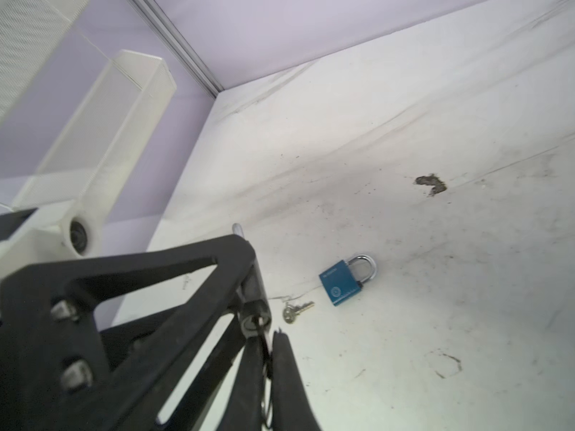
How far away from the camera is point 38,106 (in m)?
0.377

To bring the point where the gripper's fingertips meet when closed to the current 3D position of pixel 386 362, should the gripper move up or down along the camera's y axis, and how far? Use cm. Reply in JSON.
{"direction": "down", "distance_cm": 8.3}

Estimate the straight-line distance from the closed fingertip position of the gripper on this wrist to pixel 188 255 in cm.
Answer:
4.4

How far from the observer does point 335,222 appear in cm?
32.8

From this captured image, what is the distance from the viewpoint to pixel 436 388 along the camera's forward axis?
0.728 ft

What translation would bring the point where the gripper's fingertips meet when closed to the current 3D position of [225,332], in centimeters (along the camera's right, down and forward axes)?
(-1.9, 0.2, 1.5)

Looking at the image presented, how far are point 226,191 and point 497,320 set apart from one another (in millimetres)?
403

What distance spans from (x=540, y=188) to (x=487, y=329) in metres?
0.132

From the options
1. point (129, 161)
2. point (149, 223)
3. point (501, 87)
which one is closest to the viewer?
point (501, 87)

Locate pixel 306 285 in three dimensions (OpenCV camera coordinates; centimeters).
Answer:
(2.2, 8.3, 31.3)

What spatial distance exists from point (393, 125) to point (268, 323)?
0.328 m

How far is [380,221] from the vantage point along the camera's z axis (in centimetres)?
30.2

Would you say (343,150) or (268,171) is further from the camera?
(268,171)

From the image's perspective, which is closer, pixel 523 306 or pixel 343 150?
pixel 523 306

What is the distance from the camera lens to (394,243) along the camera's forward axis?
28.5 centimetres

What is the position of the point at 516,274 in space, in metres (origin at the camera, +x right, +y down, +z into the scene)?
(0.194, 0.047, 0.229)

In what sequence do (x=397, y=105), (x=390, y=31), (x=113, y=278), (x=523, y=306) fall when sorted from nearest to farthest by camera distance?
(x=113, y=278)
(x=523, y=306)
(x=397, y=105)
(x=390, y=31)

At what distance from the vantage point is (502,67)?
30.7 cm

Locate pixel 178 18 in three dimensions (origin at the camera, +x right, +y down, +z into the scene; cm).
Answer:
(-25.9, -43.6, 53.5)

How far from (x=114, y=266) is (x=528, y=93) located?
401mm

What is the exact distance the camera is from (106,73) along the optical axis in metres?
0.446

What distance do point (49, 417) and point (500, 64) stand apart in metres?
0.451

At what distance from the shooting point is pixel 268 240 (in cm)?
37.1

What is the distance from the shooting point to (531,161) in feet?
0.841

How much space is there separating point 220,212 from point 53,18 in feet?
1.176

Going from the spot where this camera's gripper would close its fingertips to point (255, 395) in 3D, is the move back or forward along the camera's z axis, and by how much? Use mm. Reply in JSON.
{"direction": "back", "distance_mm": 30}

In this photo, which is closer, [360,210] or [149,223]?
[360,210]
